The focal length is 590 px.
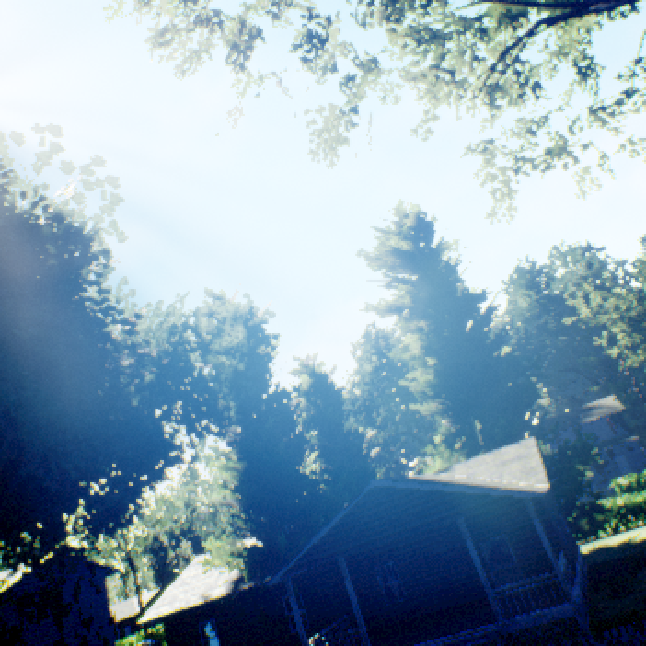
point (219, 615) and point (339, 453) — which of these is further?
point (339, 453)

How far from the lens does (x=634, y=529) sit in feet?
140

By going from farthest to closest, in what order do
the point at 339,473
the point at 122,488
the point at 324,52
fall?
the point at 339,473
the point at 122,488
the point at 324,52

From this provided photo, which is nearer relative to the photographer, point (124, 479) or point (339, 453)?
point (124, 479)

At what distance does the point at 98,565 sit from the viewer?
4670 cm

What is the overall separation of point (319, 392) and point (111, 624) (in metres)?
23.5

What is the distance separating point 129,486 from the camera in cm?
3410

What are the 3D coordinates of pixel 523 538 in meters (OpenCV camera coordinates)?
(8.32, 8.93, 26.92)

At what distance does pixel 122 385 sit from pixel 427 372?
65.9 feet

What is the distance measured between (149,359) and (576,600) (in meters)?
20.7

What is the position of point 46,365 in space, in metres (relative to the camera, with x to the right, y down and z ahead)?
(-11.10, 1.61, 23.06)

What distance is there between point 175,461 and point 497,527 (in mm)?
16940

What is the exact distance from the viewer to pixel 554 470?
3953 centimetres

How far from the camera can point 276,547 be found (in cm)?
3121

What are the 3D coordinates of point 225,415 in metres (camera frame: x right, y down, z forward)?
(-5.48, 4.83, 32.49)

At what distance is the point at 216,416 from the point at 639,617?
20.2m

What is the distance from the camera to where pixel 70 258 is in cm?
2200

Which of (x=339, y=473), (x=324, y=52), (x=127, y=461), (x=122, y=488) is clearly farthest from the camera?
(x=339, y=473)

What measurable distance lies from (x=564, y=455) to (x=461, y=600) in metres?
15.1

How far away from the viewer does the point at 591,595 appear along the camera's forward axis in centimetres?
2733

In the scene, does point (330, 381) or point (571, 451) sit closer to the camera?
point (571, 451)

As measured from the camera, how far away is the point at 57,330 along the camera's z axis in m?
23.6

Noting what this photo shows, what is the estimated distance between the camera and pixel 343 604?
2916 centimetres
